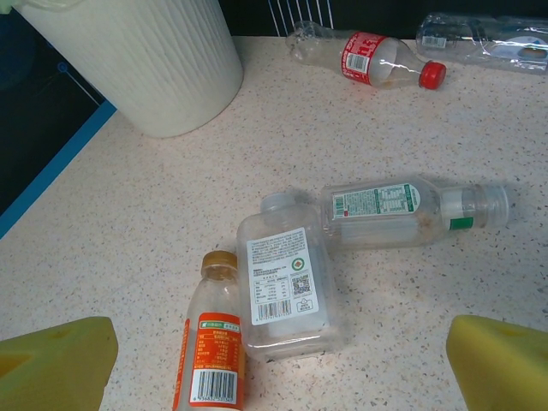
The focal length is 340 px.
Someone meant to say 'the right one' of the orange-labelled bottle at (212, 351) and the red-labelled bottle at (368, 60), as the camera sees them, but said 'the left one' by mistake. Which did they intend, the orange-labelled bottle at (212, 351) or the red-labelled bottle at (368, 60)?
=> The red-labelled bottle
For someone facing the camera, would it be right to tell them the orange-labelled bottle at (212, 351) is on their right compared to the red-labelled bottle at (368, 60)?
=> Yes
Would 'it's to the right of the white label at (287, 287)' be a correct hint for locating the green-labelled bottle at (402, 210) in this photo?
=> Yes
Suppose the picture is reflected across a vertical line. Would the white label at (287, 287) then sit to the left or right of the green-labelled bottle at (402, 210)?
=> Right
